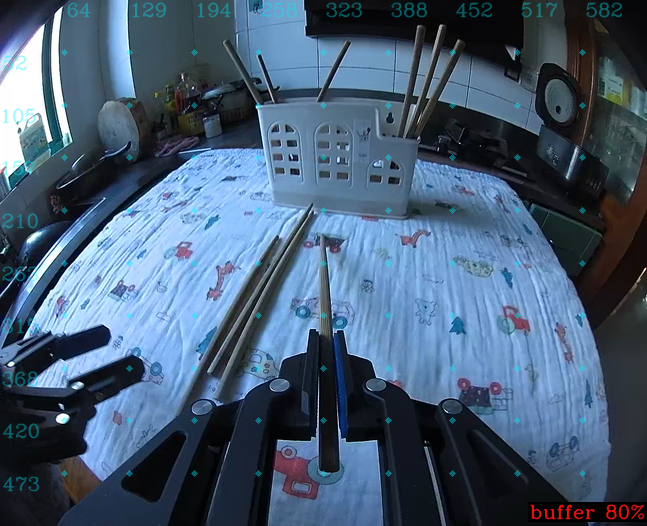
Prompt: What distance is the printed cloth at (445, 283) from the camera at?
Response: 226 millimetres

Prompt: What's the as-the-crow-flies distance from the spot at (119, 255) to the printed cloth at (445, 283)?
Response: 421 millimetres

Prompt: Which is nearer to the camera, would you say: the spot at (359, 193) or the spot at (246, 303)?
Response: the spot at (246, 303)

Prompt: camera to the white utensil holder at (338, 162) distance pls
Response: 271 millimetres

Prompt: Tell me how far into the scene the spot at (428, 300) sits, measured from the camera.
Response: 214 millimetres

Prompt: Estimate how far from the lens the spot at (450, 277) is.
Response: 231 millimetres

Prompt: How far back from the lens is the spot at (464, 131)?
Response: 630 millimetres

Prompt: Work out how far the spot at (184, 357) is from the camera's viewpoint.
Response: 177 millimetres

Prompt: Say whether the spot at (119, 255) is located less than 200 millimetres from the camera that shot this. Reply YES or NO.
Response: NO

